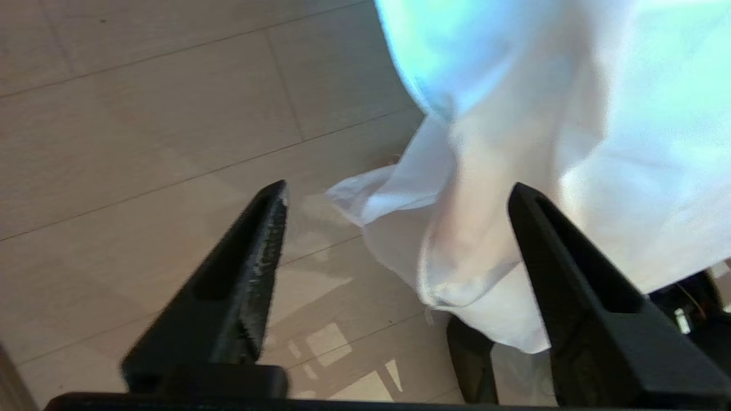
Input: Which of pixel (523, 174) or pixel (396, 142) is the shorter distance from the camera?
Output: pixel (523, 174)
Input: What's the distance from my viewpoint to pixel (143, 270)? Give it in m.
Output: 0.660 m
Input: How far does the camera sit from pixel (196, 78)? Give it in m.
Output: 0.638 m
Input: Give the depth of pixel (301, 36) relative to the camera. Give it in m.
Output: 0.677 m
Input: Give me the range from the camera to pixel (87, 382). Give it in m.
Output: 0.662 m
Input: Looking at this photo, what's the depth of pixel (44, 138)? Give it in m.
Output: 0.583 m
Input: how far pixel (143, 270) from pixel (396, 142)
Give it in m.
Output: 0.531 m
